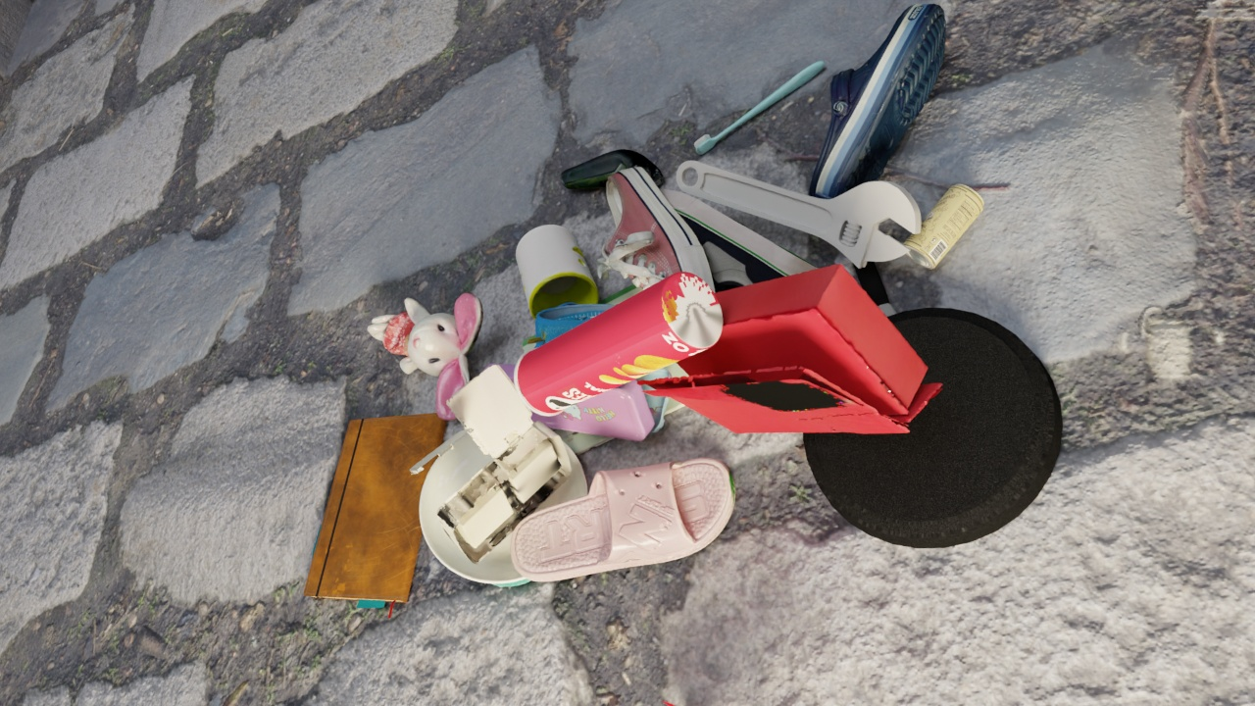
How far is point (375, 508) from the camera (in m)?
1.11
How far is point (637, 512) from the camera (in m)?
0.86
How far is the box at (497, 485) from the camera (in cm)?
88.5
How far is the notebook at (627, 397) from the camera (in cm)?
102.8
